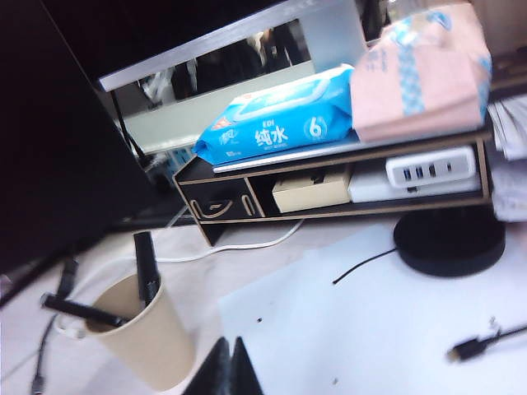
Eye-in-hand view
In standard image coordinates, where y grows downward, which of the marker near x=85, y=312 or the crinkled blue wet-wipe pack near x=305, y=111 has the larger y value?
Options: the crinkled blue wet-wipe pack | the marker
the marker
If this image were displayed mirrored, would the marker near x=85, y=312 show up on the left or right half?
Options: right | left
right
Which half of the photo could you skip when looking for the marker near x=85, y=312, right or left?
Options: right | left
right
